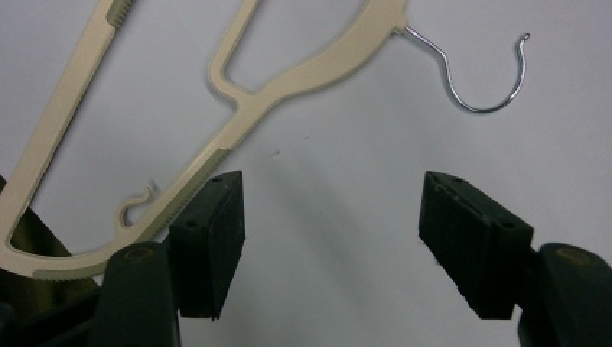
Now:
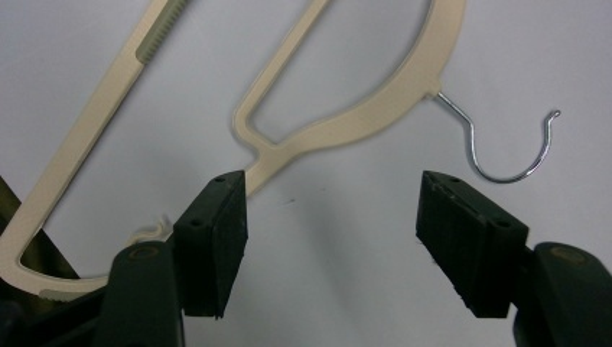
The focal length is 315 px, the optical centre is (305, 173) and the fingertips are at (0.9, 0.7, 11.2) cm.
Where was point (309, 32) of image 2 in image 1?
out of view
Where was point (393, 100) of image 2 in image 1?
[362, 38]
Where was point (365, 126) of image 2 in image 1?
[340, 66]
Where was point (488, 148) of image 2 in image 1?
[465, 78]
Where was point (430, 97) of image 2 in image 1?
[399, 32]
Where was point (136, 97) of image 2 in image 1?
[113, 59]
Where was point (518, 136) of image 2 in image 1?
[493, 63]
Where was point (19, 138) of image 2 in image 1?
out of view
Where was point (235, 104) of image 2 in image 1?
[209, 58]
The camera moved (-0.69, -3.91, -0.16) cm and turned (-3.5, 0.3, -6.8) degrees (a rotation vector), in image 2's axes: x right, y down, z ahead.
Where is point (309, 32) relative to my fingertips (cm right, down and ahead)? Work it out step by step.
Match in image 1: out of view, so can't triangulate
Depth ≈ 15.4 cm
Right of the camera = (x - centre x) × depth / focal length = (309 - 305) × 15.4 / 315 = 0.2 cm
Down from the camera = (y - centre y) × depth / focal length = (32 - 173) × 15.4 / 315 = -6.9 cm
From the fingertips = (right, down, depth) - fingertips = (0.2, -6.9, 15.4) - (0.9, 0.7, 11.2) = (-0.7, -7.6, 4.2) cm
Between the fingers? no
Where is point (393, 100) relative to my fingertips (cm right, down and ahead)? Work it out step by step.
Match in image 1: (362, 38)
Lens distortion: small
With the camera's turn undone = (362, 38) rotated by (3.5, -0.3, 6.8) degrees = (379, 23)
Disparity in y = 23 - 100 = -77 px
Pixels from centre = 23 - 173 = -150 px
Depth = (focal length × move down - pixels from centre × move ahead) / disparity = (315 × (-3.91) - (-150) × (-0.16)) / (-77) = (-1231.65 - 24) / (-77) = -1255.65 / (-77) = 16.3 cm
Right of the camera = (x - centre x) × depth / focal length = (393 - 305) × 16.3 / 315 = 4.6 cm
Down from the camera = (y - centre y) × depth / focal length = (100 - 173) × 16.3 / 315 = -3.8 cm
From the fingertips = (right, down, depth) - fingertips = (4.6, -3.8, 16.3) - (0.9, 0.7, 11.2) = (3.7, -4.5, 5.1) cm
Between the fingers? no
